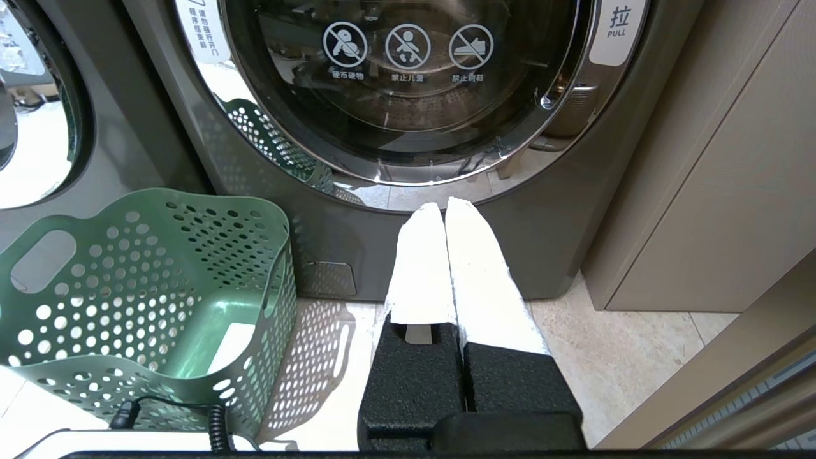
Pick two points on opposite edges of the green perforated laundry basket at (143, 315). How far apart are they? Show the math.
Real span: about 32.6 cm
Edges: (132, 398), (162, 188)
Span in pixels = sqrt((162 - 132)^2 + (398 - 188)^2) = 212 px
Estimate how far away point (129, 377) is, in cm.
52.3
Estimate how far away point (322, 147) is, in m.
0.58
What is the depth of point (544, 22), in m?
0.47
